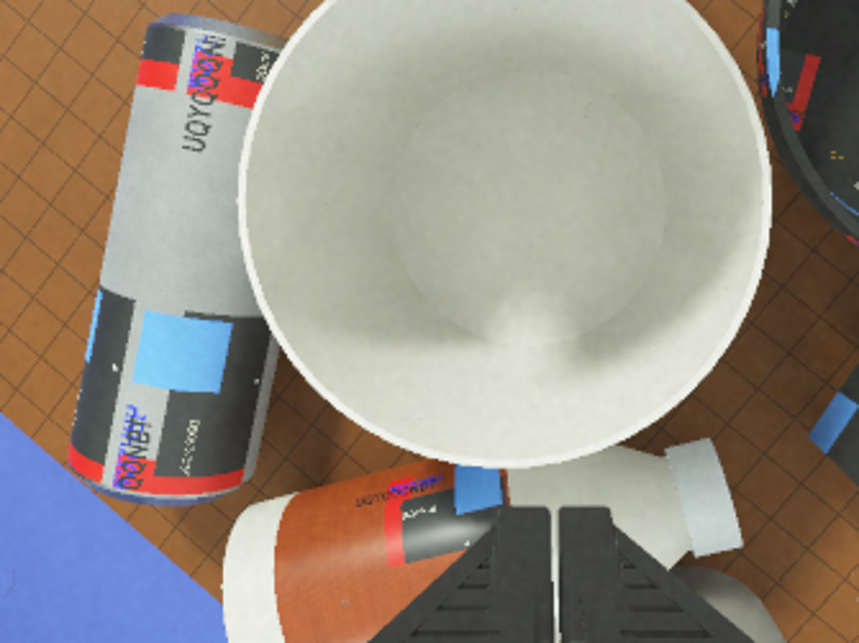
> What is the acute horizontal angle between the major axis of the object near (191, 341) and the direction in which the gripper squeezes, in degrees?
77 deg
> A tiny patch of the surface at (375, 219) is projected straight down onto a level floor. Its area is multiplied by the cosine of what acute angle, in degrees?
75 deg
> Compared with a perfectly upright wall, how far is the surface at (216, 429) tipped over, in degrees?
38 deg
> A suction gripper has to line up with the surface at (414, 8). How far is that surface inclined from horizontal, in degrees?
86 deg
